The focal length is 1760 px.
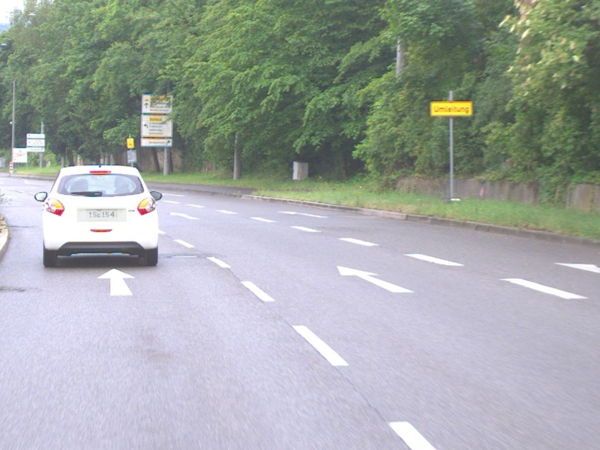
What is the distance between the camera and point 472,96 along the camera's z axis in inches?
1889

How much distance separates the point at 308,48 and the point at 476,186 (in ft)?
80.7

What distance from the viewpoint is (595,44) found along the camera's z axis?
31.2 metres

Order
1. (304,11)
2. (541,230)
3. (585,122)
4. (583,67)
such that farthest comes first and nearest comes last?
(304,11), (585,122), (541,230), (583,67)

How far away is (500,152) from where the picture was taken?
4667 centimetres

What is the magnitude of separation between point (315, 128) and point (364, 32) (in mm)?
4299

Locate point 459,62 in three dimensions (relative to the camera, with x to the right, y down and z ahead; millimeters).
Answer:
(4425, -4473, 48873)

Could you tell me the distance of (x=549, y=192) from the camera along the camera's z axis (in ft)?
135

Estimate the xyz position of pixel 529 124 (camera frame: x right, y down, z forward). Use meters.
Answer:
(5.67, -2.48, 43.72)

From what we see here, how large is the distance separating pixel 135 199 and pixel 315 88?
147ft

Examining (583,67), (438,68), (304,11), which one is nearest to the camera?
(583,67)

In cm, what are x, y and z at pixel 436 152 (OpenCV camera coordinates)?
(381, -200, 4904)

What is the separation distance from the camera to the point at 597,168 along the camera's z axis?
125 feet

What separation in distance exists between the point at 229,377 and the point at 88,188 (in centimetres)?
1206

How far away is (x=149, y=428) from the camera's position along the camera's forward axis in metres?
10.2

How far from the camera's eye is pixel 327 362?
530 inches

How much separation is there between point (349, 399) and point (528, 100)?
94.3ft

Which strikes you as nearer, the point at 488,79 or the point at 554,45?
the point at 554,45

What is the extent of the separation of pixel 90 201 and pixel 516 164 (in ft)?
74.8

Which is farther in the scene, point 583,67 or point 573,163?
point 573,163

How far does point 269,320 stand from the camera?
17.0 meters

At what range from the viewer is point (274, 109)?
70.1 meters

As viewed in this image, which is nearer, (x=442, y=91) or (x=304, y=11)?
(x=442, y=91)
